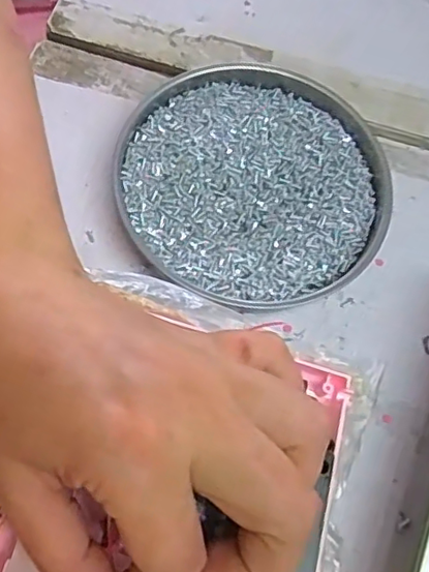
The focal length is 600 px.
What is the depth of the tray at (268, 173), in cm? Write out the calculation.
Opposite edges: (113, 187), (392, 187)
Actual size ≈ 14.5 cm
Size in pixels = 392 - 113 = 279 px
Distance from the camera = focal length × actual size / size in pixels = 600 × 14.5 / 279 = 31.2 cm
